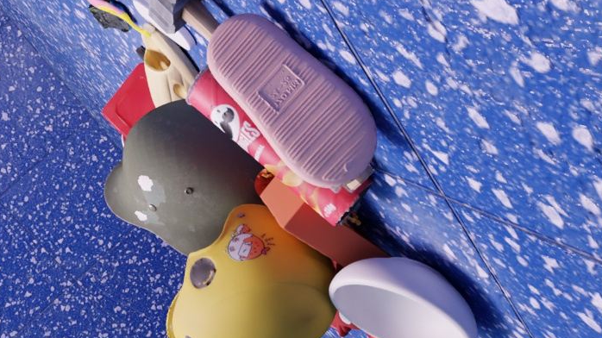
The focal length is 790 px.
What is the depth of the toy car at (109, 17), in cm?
129.4
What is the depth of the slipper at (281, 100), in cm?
77.0
